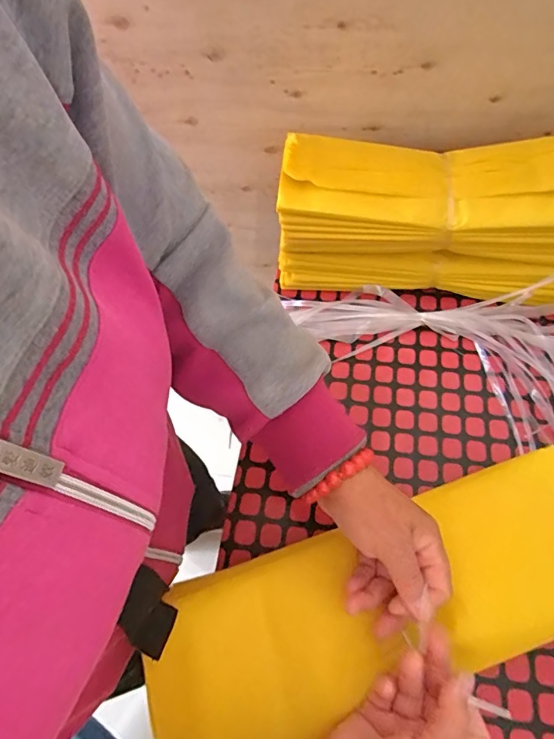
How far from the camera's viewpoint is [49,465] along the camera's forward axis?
0.187 metres

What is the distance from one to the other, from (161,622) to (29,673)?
0.165m

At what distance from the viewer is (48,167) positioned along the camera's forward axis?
0.611 ft

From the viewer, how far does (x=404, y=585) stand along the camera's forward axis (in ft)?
1.038

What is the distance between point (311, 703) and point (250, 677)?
4.5 centimetres

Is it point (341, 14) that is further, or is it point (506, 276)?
point (506, 276)

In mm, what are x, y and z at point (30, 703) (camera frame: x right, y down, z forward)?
(-91, 124, 190)

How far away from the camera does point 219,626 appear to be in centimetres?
35.3

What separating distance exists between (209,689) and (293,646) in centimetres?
6.2

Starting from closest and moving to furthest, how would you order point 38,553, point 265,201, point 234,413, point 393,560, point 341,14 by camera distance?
point 38,553 → point 393,560 → point 234,413 → point 341,14 → point 265,201

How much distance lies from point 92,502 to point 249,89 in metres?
0.475

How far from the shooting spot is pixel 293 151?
462 millimetres

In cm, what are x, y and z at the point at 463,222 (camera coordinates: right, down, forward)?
(19.1, -15.1, 44.2)

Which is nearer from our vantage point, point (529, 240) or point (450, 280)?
point (529, 240)

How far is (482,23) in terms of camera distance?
40.9 cm

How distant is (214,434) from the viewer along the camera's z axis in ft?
2.090

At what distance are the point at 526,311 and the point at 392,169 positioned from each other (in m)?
0.228

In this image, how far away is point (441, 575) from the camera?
0.323 m

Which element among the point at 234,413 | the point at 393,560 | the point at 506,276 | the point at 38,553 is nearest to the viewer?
the point at 38,553

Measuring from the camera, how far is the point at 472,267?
499 mm

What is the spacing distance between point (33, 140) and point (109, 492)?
146 mm

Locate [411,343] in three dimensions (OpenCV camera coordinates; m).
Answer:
(0.160, -0.032, 0.527)

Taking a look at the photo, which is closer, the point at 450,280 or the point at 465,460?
the point at 465,460
